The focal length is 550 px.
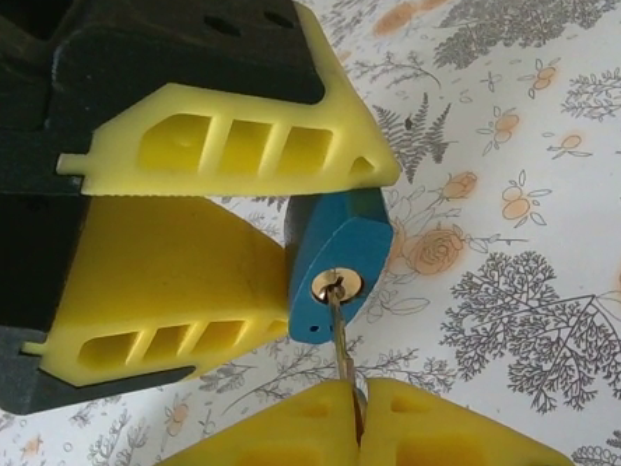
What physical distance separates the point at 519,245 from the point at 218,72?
0.191m

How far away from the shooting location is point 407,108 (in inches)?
13.78

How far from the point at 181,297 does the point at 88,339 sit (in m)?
0.019

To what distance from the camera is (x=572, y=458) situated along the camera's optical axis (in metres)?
0.173

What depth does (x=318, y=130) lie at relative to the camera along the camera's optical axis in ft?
0.318

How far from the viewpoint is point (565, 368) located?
191 mm

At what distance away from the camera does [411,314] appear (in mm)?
249

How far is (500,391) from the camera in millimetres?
202

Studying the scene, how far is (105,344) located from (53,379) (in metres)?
0.011

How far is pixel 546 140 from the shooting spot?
0.258 meters

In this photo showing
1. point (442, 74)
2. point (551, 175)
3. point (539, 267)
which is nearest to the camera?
point (539, 267)

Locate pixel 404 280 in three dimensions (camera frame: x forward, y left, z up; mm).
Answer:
(264, -46, -23)

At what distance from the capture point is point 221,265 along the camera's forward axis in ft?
0.410

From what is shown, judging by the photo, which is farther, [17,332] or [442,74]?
[442,74]

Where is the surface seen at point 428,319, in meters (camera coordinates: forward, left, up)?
(0.242, -0.053, -0.038)

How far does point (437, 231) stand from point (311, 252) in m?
0.172

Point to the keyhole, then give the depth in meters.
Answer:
(327, 281), 0.112 meters

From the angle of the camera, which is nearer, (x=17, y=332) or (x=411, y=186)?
(x=17, y=332)
